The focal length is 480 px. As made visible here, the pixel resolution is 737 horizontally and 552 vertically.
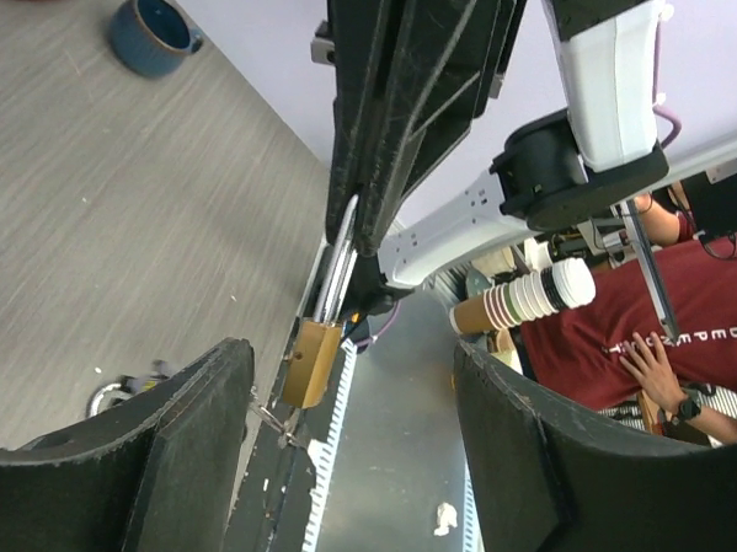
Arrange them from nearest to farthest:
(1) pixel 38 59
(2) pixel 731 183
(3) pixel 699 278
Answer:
(1) pixel 38 59 → (2) pixel 731 183 → (3) pixel 699 278

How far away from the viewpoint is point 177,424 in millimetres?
85

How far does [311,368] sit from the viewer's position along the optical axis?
0.478 ft

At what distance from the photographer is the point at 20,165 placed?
44.3 centimetres

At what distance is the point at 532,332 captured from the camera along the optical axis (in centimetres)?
143.2

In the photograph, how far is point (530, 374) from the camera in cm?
141.3

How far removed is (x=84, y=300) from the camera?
447mm

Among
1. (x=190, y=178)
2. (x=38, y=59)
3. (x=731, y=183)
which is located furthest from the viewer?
(x=731, y=183)

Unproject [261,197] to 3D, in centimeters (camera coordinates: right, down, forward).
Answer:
(-15.5, -11.4, 69.9)

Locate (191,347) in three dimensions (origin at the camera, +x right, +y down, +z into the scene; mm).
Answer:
(-194, 78, 523)

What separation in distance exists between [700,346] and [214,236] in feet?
3.878

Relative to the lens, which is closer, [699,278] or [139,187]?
[139,187]

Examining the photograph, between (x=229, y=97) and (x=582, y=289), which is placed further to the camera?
(x=582, y=289)

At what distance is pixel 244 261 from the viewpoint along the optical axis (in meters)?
0.629

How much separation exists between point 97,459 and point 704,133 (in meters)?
0.946

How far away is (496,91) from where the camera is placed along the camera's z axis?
0.191 metres

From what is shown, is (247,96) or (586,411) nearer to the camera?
(586,411)

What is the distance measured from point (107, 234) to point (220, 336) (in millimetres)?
164

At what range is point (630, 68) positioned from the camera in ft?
1.130

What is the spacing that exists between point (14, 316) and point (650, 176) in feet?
1.822

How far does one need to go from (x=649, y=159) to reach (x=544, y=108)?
0.413 meters

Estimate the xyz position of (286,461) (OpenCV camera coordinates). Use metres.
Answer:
(-0.098, 0.222, 0.569)

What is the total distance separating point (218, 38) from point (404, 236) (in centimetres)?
43.9
